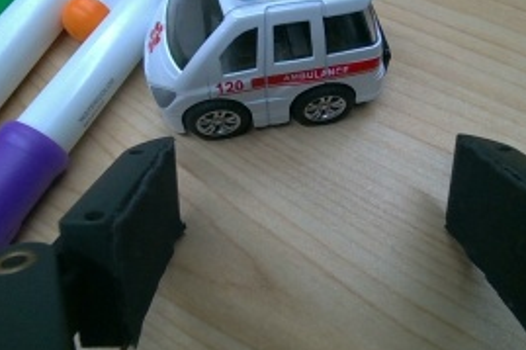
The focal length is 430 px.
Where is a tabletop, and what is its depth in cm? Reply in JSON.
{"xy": [497, 14], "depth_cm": 14.2}
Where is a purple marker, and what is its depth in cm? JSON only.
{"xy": [10, 163], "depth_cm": 9.6}
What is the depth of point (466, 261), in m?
0.102
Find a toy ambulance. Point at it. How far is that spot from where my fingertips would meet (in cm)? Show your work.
Where the fingertips would meet: pixel (310, 157), depth ~ 11.2 cm
Toy ambulance: pixel (268, 30), depth ~ 9.0 cm
Forward = object depth - fingertip depth = 9.0 - 11.2 = -2.2 cm
Right of the fingertips ~ -1.0 cm
Down from the fingertips ~ -2.8 cm
Straight-line distance = sqrt(forward**2 + right**2 + down**2) = sqrt((-2.2)**2 + (-1.0)**2 + (-2.8)**2) = 3.7 cm
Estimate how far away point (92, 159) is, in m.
0.114
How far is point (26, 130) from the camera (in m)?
0.099
